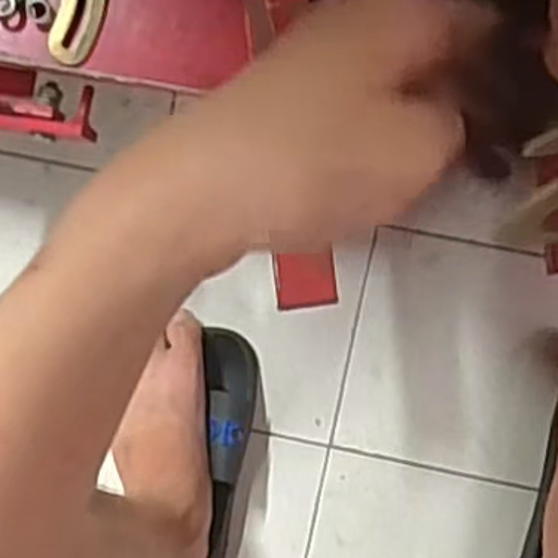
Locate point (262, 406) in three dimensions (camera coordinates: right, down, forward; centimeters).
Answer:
(-1.5, 11.4, 80.8)

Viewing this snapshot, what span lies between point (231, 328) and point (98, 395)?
56.2 centimetres

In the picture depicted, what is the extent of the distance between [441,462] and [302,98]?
606 millimetres

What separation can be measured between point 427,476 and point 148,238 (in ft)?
2.021

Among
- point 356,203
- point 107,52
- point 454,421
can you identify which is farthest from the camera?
point 454,421

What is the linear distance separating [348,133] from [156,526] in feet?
1.479

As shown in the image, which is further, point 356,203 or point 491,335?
point 491,335

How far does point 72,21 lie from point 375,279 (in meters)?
0.328

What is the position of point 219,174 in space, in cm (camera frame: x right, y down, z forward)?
(-1.5, -2.5, 23.3)

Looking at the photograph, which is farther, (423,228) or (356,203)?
(423,228)

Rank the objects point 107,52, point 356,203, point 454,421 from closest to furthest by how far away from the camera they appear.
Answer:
point 356,203 → point 107,52 → point 454,421

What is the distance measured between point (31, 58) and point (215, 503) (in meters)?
0.377

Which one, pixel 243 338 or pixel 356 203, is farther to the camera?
pixel 243 338

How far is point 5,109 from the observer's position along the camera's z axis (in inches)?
26.63

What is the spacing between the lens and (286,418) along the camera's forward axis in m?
0.808

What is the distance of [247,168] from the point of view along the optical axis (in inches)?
9.24

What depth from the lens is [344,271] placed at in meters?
0.816

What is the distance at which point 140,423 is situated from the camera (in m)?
0.747

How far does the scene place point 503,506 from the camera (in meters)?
0.789

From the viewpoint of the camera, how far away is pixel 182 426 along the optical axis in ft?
2.410

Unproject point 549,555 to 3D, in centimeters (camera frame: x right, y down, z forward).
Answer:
(22.2, 22.8, 74.6)

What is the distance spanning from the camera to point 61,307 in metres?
0.226

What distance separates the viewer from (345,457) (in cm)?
80.3
